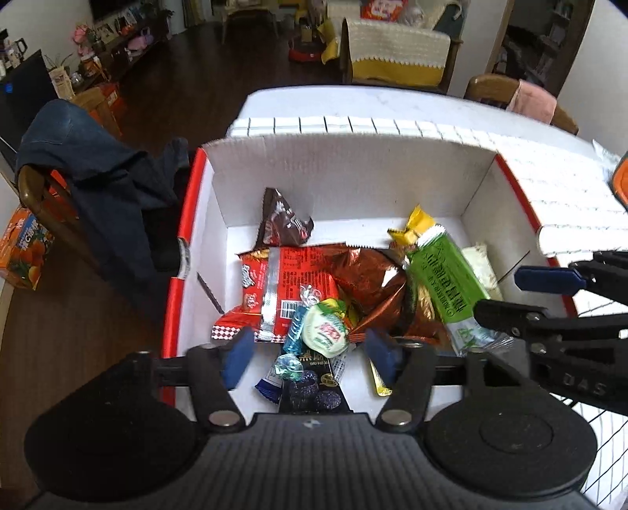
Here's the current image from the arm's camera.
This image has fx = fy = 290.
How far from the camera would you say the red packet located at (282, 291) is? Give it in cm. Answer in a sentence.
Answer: The red packet located at (282, 291) appears at a camera distance of 21.6 centimetres.
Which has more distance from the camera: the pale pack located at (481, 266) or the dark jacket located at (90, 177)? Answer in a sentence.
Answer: Comparing the pale pack located at (481, 266) and the dark jacket located at (90, 177), the more distant object is the dark jacket.
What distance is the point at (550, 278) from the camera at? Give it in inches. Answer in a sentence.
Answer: The estimated depth of the point at (550, 278) from the camera is 5.7 inches.
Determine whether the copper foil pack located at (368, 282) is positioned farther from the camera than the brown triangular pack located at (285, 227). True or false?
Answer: false
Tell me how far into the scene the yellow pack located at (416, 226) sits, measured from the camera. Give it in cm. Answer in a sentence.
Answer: From where the picture was taken, the yellow pack located at (416, 226) is about 28.1 centimetres away.
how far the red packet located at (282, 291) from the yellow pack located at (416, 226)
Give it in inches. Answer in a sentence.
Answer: The distance of the red packet located at (282, 291) from the yellow pack located at (416, 226) is about 6.1 inches.
